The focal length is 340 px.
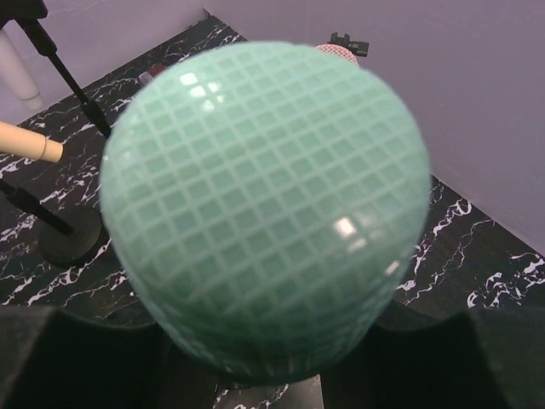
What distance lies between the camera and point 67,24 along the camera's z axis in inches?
26.56

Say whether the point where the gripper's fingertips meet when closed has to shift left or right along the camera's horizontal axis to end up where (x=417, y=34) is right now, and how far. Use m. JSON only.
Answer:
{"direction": "right", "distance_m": 0.198}

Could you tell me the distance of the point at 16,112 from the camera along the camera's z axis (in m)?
0.70

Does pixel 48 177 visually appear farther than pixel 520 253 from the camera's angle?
Yes

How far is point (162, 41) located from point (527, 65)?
73.9 centimetres

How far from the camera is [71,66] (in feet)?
2.40

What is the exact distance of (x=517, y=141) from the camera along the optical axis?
0.43 m

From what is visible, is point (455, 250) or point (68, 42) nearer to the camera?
point (455, 250)

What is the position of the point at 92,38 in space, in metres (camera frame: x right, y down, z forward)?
(-0.395, -0.370, 0.723)

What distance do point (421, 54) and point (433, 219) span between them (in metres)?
0.25

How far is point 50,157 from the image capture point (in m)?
0.40

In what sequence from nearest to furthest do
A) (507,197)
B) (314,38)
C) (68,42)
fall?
(507,197) → (314,38) → (68,42)

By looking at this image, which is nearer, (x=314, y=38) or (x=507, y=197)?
(x=507, y=197)

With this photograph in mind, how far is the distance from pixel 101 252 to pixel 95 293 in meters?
0.07

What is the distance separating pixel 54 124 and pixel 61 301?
0.38m

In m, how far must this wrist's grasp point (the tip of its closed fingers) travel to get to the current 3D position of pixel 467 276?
0.46

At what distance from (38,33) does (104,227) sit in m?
0.29

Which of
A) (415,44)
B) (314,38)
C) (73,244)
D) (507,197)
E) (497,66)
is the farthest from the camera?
(314,38)

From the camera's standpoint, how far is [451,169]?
548 millimetres

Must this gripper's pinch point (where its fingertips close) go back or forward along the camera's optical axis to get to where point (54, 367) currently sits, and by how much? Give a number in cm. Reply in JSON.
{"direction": "back", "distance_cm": 11.8}

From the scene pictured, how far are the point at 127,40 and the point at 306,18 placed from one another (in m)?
0.44

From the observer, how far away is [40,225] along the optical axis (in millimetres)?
576

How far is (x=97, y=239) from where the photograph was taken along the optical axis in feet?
1.77

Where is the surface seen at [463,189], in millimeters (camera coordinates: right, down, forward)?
(318, -30, 552)

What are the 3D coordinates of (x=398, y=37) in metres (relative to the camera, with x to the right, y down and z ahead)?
(0.180, -0.244, 0.474)

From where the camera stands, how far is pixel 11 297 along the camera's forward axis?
51.8 cm

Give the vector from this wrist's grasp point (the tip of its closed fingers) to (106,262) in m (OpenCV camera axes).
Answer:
(-0.267, 0.069, 0.387)
